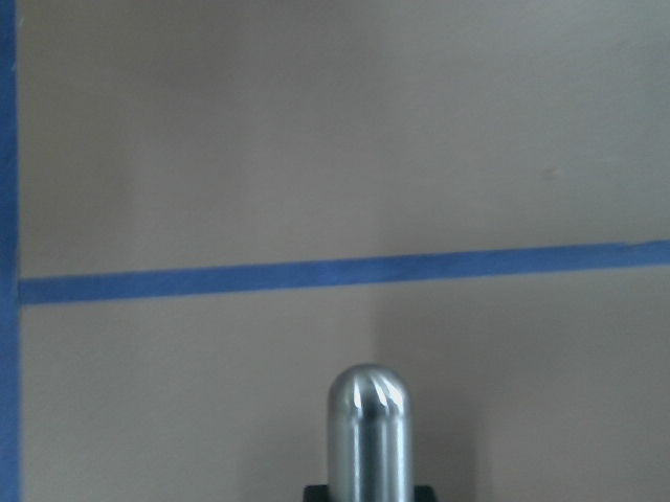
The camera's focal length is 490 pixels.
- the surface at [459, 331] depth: 0.182 m.
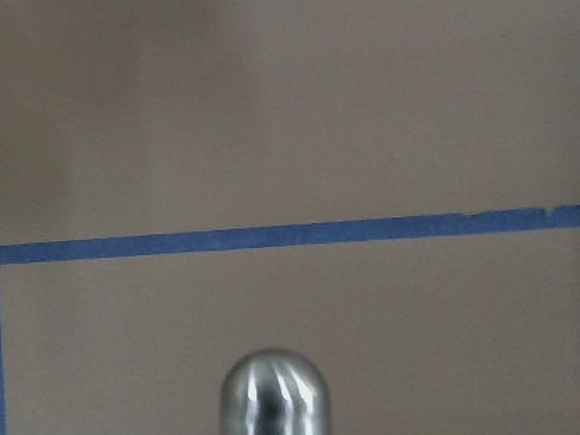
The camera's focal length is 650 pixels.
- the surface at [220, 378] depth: 0.301 m.
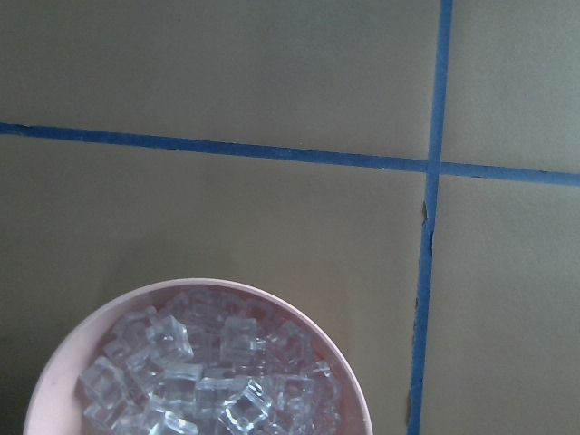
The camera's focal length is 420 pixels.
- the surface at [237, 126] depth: 0.346 m.
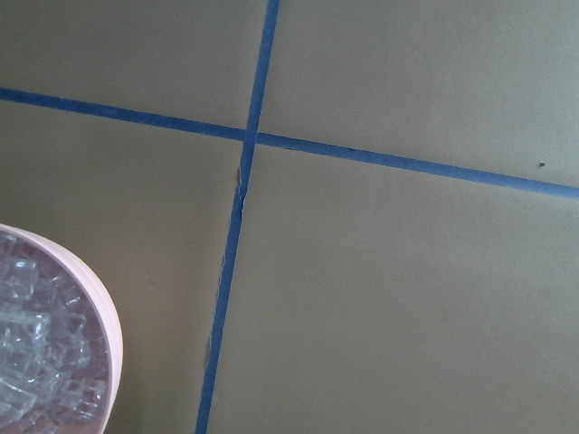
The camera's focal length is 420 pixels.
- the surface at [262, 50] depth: 0.363 m.
